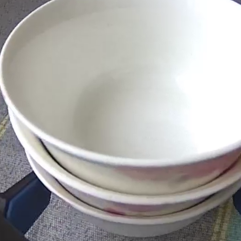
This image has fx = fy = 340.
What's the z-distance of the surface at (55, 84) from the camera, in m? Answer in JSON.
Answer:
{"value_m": 0.140}
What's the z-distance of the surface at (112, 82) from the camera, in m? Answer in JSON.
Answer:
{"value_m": 0.158}
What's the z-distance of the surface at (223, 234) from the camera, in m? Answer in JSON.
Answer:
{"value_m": 0.176}
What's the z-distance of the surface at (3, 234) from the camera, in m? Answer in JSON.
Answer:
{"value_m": 0.077}
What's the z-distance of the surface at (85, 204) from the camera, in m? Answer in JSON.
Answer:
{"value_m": 0.099}
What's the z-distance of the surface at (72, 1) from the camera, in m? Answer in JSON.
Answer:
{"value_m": 0.143}
